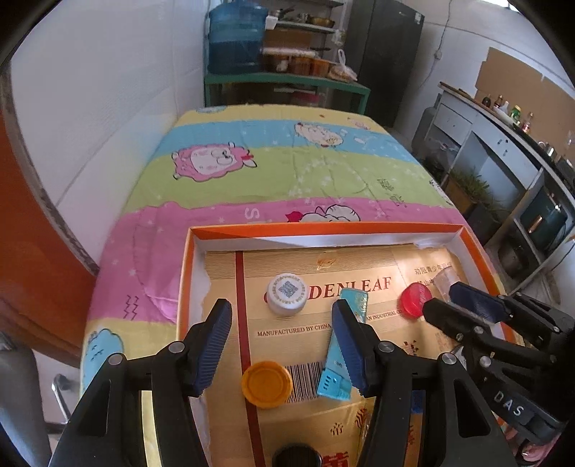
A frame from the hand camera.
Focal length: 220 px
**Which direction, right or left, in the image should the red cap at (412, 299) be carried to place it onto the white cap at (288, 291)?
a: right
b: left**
b: left

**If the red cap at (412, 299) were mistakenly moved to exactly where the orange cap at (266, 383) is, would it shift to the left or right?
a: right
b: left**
b: left

